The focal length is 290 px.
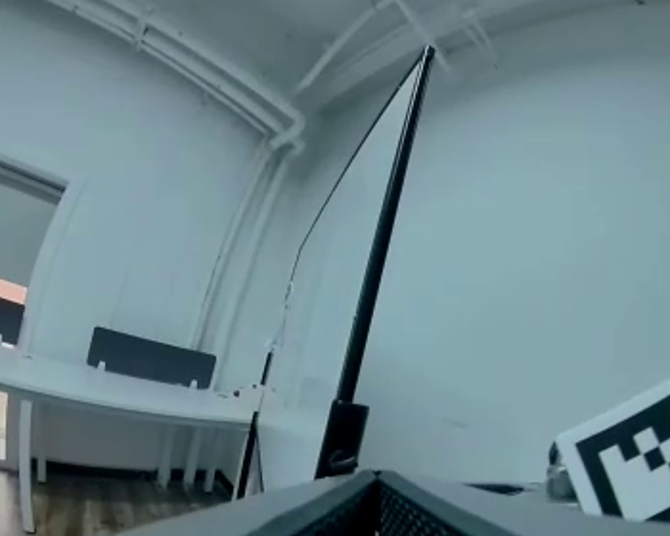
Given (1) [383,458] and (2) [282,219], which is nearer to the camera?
(1) [383,458]

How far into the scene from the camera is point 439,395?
3.166ft

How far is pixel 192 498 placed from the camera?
4.930ft

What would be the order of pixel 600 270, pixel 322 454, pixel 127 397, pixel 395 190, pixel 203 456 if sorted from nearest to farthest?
pixel 322 454
pixel 395 190
pixel 600 270
pixel 127 397
pixel 203 456

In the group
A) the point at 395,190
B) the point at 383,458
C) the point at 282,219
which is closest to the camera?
the point at 395,190

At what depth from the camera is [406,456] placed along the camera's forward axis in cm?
94.3

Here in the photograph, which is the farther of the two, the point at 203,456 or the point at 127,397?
the point at 203,456

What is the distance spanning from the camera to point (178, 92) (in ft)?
6.50

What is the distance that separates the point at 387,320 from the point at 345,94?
7.309ft

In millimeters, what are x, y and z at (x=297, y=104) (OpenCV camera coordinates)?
(-360, -1514, 2597)

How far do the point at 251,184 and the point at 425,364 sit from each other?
1.90 m

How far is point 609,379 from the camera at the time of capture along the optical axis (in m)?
0.58

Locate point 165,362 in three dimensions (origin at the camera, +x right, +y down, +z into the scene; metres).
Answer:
(-1.120, 0.574, 1.704)

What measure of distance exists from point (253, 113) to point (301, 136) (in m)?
0.60

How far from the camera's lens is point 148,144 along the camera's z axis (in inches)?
72.79

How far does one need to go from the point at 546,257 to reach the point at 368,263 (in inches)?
35.94

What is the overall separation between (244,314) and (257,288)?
9.08 inches

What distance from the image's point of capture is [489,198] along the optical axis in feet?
3.80

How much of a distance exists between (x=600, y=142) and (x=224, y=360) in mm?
2476

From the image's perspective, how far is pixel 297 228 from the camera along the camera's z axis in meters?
2.29

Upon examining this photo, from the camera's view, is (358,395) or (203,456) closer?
(358,395)

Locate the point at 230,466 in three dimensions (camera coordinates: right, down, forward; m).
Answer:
(-0.831, 1.445, 1.809)

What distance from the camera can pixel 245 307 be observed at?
2148 mm
